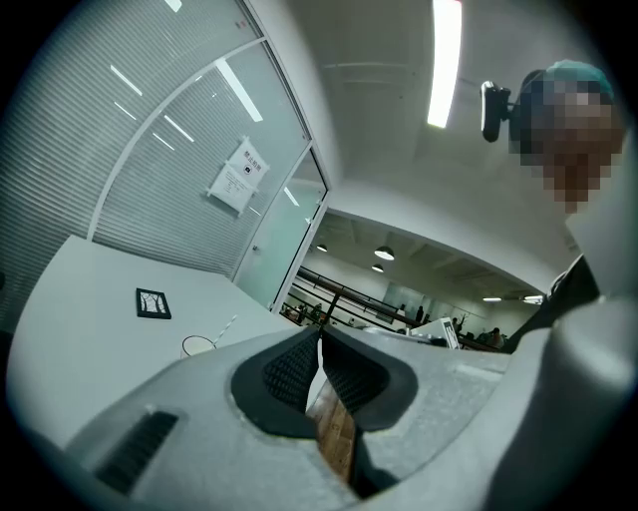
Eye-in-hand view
Pixel <448, 303> appears at a camera distance of 4.75 m.
Pixel <378, 221> has a depth from the camera of 2.14 m.
Comparing pixel <206, 205> with pixel <398, 206>, the nearer to the camera is pixel <206, 205>.
The distance from the camera to pixel <255, 224> is 1.29 m.
The distance from the camera to pixel <321, 229> is 5.97 m.
The z-distance from the camera to pixel <403, 166> is 2.28 m.
The direct distance between pixel <206, 205> and pixel <255, 224> works out to 0.49 m.
